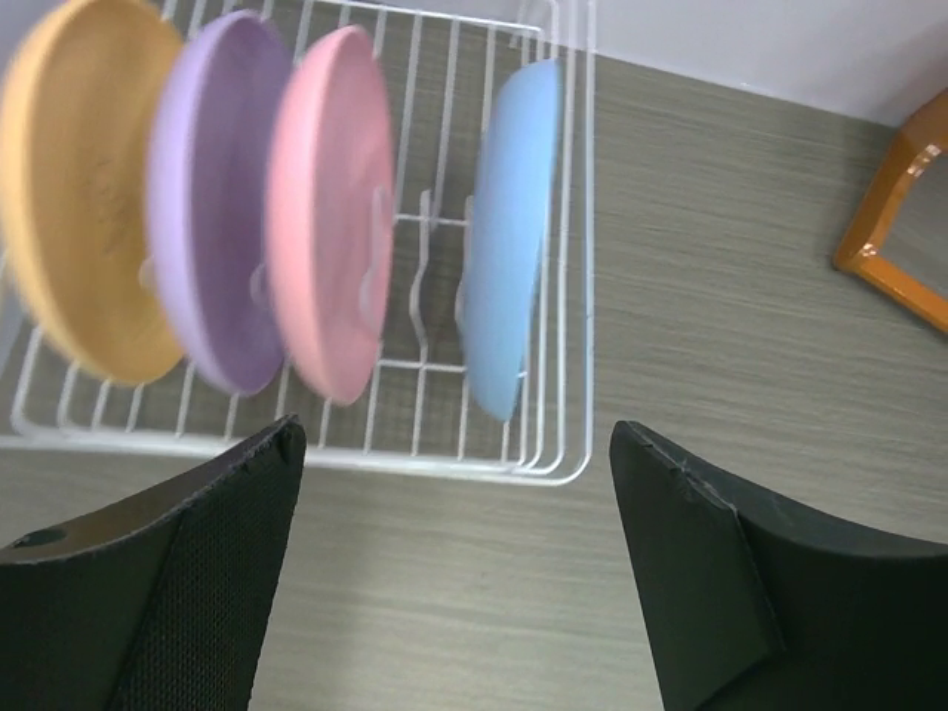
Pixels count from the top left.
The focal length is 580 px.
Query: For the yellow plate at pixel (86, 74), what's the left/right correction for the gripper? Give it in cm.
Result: 17.6 cm to the left.
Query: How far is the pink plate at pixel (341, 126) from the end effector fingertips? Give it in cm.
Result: 22.3 cm.
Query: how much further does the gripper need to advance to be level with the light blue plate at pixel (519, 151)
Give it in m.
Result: 0.137 m.
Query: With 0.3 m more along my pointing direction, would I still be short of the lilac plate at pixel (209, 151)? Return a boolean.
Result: False
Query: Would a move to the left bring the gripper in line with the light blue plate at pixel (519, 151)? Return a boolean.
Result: False
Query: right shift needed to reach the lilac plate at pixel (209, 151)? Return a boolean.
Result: False
